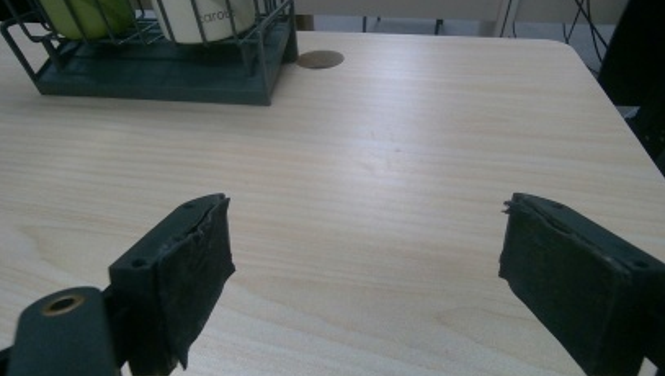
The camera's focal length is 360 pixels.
Behind the point at (620, 59), at a greater camera distance, sits the point at (303, 20), by 30.9 inches.
From the camera's viewpoint, the farther of the point at (458, 360) and the point at (62, 226) is the point at (62, 226).
From the lens, the point at (479, 82) is about 12.7 inches away.
The distance between the camera and the point at (530, 165) comes out to 9.1 inches.
The point at (556, 175) sits 8.8 inches from the camera.
